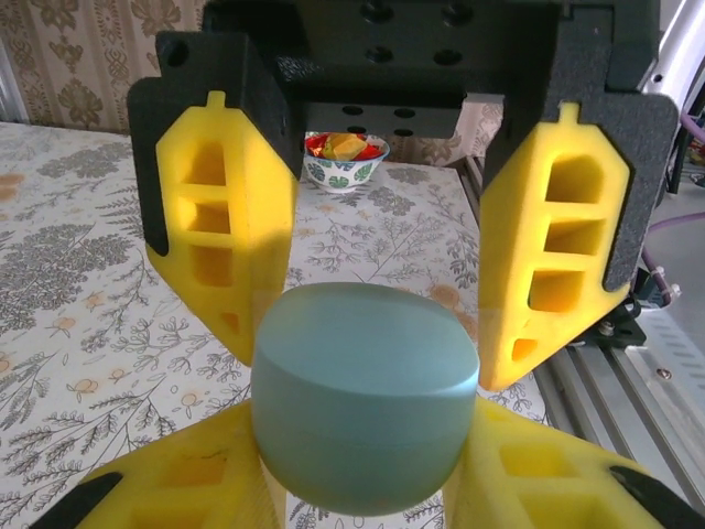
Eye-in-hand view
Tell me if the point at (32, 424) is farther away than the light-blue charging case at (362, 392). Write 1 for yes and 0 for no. 1
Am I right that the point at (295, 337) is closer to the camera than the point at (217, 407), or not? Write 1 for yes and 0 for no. 1
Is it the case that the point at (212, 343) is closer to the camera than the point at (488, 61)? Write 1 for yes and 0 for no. 0
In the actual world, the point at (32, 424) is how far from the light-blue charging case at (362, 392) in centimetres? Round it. 28
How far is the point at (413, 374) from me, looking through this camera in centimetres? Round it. 7
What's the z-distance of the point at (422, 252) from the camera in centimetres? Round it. 44
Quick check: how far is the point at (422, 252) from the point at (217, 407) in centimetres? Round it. 25
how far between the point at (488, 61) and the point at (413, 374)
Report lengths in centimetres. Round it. 8
